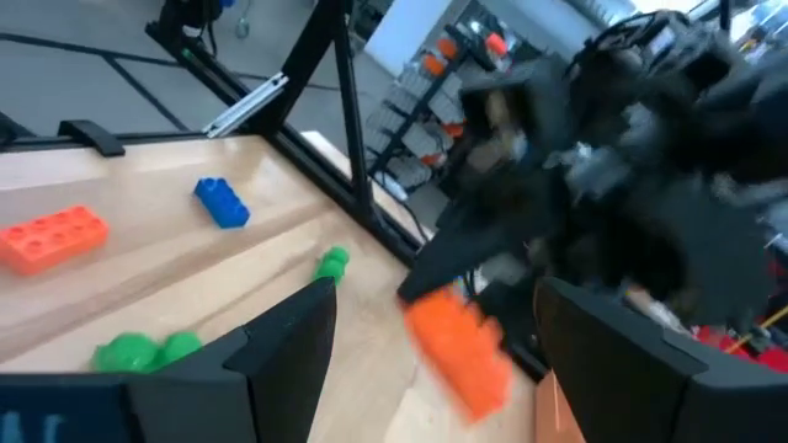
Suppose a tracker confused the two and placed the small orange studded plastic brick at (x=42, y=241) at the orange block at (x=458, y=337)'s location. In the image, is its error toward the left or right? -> right
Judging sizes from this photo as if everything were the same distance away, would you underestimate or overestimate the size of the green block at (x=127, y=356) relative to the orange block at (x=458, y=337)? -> underestimate
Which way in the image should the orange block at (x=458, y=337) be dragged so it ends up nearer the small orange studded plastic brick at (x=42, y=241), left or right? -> left
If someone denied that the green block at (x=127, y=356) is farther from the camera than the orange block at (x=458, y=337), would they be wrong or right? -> wrong
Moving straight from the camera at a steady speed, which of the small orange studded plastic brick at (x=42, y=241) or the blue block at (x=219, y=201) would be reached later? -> the blue block
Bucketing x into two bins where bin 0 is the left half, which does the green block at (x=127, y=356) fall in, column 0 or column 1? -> column 0
